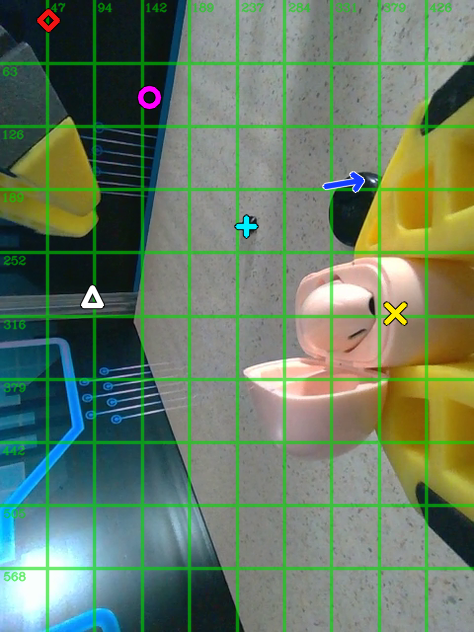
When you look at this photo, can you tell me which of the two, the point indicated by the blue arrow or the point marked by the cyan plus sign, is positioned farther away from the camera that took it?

The point marked by the cyan plus sign.

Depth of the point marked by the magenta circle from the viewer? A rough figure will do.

0.62 meters.

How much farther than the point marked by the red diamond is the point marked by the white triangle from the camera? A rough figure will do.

0.31 meters.

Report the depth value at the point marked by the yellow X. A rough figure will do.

0.06 meters.

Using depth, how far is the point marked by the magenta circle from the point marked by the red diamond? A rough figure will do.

0.16 meters.

